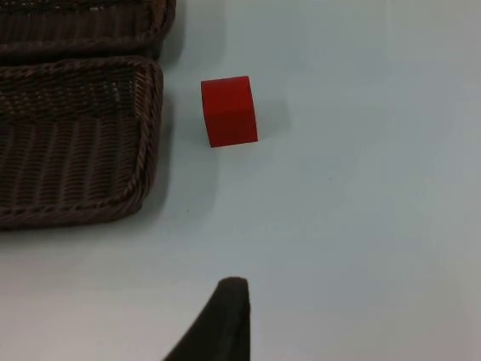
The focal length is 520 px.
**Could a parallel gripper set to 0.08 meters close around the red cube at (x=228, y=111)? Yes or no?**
Yes

